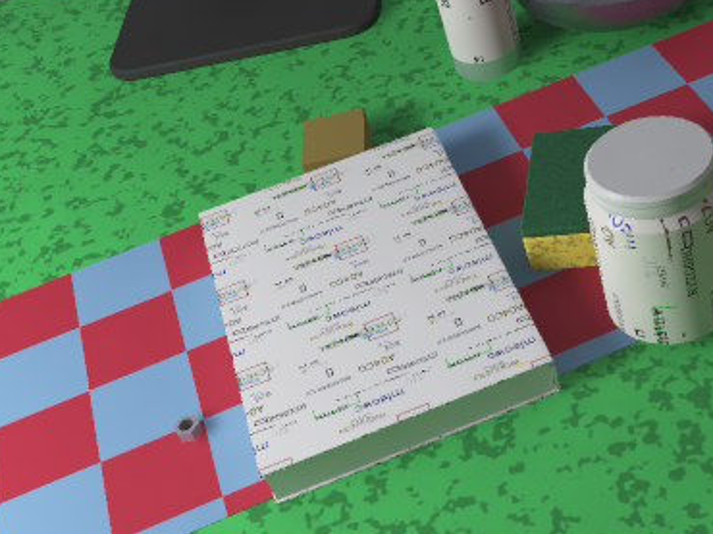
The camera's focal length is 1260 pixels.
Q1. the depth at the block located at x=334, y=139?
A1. About 0.838 metres

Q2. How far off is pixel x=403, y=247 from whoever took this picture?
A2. About 0.736 metres

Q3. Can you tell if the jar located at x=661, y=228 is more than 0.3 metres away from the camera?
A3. Yes

